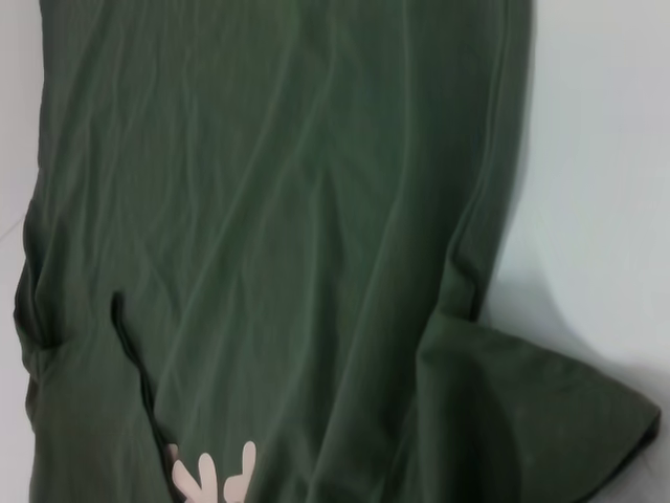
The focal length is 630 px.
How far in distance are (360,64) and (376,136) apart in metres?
0.041

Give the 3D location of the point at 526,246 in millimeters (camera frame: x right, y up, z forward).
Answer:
(66, 3, 226)

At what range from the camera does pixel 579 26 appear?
226mm

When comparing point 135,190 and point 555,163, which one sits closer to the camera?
point 555,163

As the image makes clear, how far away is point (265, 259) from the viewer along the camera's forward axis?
332mm

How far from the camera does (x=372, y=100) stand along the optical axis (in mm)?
292

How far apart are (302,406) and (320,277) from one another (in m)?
0.060

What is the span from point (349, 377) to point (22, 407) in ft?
1.356

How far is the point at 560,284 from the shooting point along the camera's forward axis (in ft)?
0.706

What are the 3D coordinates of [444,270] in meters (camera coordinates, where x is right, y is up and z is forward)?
(0.039, -0.006, 0.239)

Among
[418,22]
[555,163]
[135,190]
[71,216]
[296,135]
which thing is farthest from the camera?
[71,216]

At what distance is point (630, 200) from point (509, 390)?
0.073m

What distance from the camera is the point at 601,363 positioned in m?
0.201

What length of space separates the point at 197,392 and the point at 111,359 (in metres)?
0.102

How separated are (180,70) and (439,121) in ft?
0.824

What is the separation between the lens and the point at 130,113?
0.484m

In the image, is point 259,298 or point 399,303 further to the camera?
point 259,298

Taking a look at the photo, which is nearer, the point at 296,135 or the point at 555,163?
the point at 555,163

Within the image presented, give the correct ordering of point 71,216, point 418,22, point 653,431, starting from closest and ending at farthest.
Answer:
point 653,431 → point 418,22 → point 71,216

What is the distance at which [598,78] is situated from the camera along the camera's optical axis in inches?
8.57

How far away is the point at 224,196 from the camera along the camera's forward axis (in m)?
0.373

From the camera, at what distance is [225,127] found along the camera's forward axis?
38.5 cm

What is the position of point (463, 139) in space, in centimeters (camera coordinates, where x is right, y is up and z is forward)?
(4.7, 4.4, 24.5)
